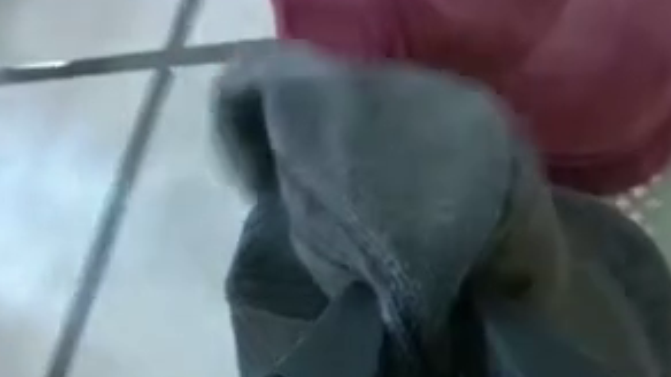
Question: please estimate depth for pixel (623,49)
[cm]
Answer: 38.5 cm.

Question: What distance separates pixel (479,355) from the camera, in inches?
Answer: 3.5 in.

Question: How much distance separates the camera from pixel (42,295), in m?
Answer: 2.155 m.

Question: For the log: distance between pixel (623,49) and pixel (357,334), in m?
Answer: 0.346 m.

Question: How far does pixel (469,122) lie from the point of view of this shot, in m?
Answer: 0.109 m.

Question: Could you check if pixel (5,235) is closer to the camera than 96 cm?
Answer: No.

